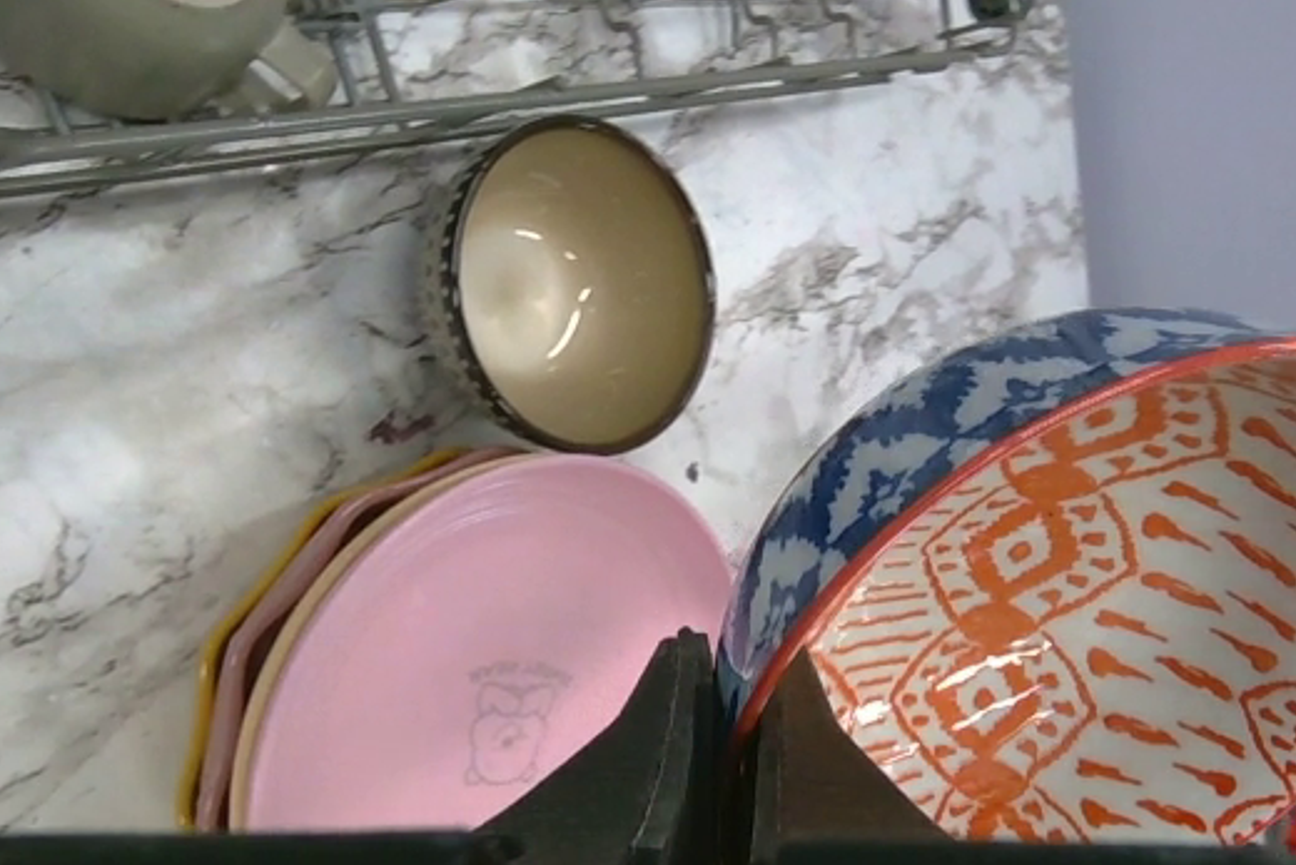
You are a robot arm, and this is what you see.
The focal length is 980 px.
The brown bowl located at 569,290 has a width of 112mm.
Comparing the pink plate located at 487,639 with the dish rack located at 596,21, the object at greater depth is the dish rack.
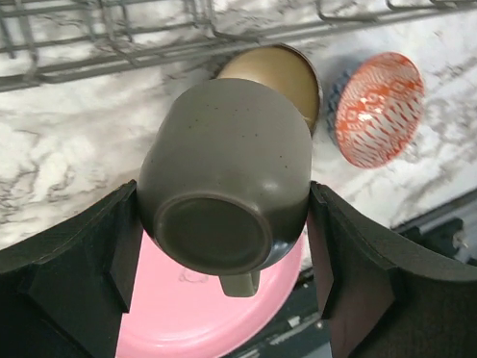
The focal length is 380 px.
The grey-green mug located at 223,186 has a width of 58mm.
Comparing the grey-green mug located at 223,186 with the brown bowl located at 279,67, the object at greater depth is the brown bowl.
